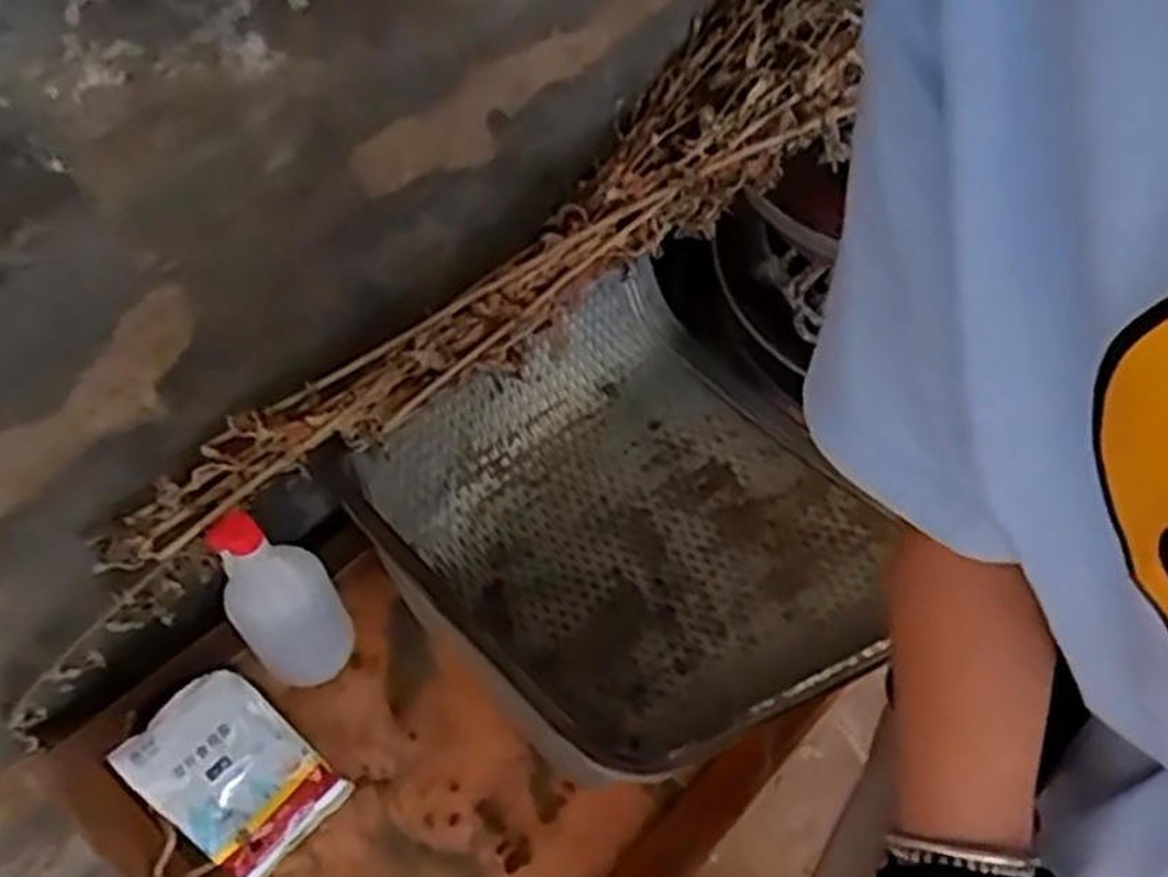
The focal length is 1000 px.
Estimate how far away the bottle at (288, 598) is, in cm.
86.9
